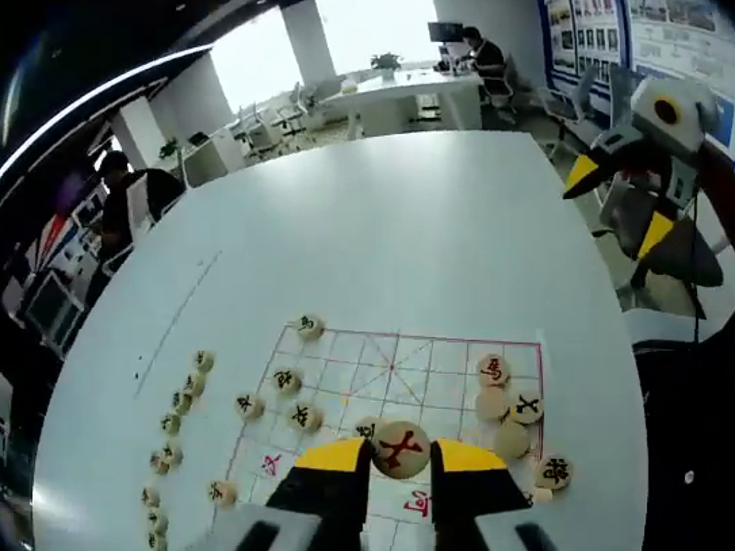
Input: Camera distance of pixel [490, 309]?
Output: approximately 24.3 centimetres
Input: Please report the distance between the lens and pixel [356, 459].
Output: approximately 8.4 centimetres
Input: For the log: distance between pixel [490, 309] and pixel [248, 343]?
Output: approximately 25.4 centimetres
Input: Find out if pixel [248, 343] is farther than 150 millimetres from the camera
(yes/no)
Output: yes
